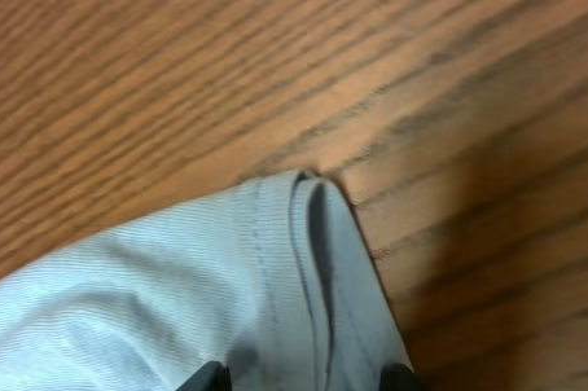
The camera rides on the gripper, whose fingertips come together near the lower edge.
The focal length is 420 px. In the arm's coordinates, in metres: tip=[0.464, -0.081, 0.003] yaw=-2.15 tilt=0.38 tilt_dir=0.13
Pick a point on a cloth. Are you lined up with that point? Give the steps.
Cloth: at (231, 280)
Spot straight below the gripper: (309, 372)
Gap right in the picture ~ -0.021 m
Gap up in the picture ~ 0.021 m
Picture right, in the arm's axes = (cos(yaw), sin(yaw)) = (cos(-2.15), sin(-2.15)) = (-0.547, -0.837)
Picture up, in the arm's axes = (-sin(yaw), cos(yaw)) = (0.837, -0.547)
Move = gap right * picture right + gap up * picture up = -0.021 * (-0.547, -0.837) + 0.021 * (0.837, -0.547) = (0.029, 0.006) m
Goal = tip + move = (0.464, -0.081) + (0.029, 0.006) = (0.493, -0.075) m
Length of the move = sqrt(0.029**2 + 0.006**2) = 0.030 m
Lined up (within 0.02 m)? 0.030 >= 0.02, so no
